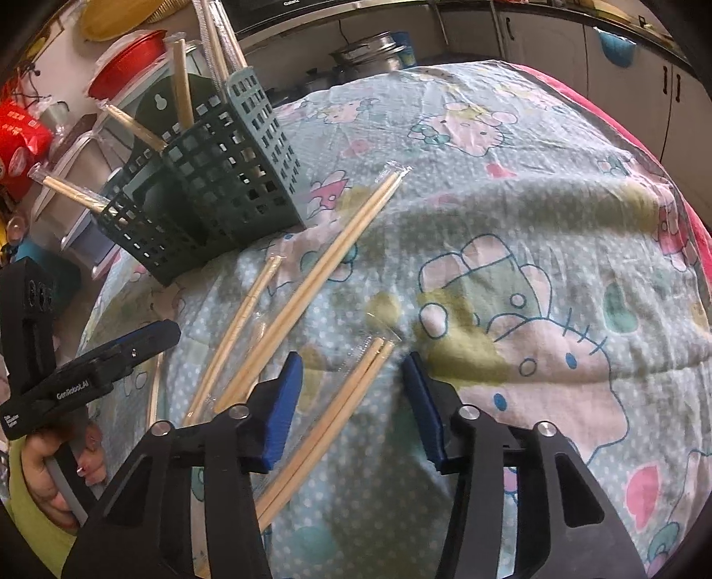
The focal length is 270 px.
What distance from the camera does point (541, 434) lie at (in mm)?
60

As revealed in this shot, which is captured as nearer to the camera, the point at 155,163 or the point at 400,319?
the point at 400,319

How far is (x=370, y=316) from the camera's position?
0.136 meters

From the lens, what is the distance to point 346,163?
8.98 inches

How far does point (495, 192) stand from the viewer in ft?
0.454

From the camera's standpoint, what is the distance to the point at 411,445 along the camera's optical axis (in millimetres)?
95

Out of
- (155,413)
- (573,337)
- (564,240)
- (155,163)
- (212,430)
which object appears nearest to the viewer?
(212,430)

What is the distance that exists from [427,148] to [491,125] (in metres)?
0.076

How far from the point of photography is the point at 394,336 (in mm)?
126

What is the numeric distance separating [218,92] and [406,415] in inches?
7.65

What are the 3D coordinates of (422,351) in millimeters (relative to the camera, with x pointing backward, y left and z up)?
(-117, -31, -26)

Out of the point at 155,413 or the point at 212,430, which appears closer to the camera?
the point at 212,430

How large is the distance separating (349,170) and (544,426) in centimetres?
22.3

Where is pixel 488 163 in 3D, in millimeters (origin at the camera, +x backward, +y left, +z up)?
(-169, -100, 96)

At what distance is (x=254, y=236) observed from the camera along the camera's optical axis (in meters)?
0.202

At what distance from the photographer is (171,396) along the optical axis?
14.4 cm

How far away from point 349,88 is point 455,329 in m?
0.484
